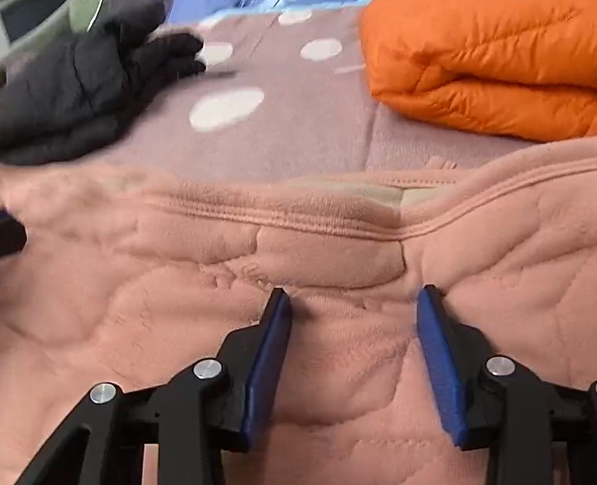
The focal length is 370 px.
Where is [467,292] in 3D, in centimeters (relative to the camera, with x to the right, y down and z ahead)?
(5.2, 1.7, 10.7)

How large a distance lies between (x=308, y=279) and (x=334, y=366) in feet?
0.105

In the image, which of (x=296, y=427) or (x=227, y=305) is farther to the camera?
(x=227, y=305)

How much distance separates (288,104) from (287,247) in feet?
0.650

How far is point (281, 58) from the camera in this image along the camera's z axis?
548 mm

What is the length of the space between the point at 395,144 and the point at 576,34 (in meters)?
0.146

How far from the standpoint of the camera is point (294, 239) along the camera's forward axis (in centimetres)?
12.6

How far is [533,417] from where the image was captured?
0.055 metres

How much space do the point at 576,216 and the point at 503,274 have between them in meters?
0.031

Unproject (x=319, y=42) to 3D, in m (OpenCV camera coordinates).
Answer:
(0.027, -0.338, 0.566)

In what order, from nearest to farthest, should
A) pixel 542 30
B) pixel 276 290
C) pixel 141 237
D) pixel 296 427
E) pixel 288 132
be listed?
pixel 296 427
pixel 276 290
pixel 141 237
pixel 542 30
pixel 288 132

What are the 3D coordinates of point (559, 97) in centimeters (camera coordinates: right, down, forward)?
(16.7, -9.2, 18.2)

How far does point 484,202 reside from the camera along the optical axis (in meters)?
0.108

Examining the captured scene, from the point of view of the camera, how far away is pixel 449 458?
0.080m

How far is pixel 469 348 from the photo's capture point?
0.269ft

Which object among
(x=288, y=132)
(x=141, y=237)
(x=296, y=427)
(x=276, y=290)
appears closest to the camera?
(x=296, y=427)

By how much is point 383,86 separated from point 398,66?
1.7cm

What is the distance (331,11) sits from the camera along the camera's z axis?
646 millimetres

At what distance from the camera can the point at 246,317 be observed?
0.397ft

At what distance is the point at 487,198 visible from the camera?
0.107m

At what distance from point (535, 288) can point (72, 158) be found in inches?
14.55

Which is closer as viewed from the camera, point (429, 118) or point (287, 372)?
point (287, 372)

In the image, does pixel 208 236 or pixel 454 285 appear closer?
pixel 454 285
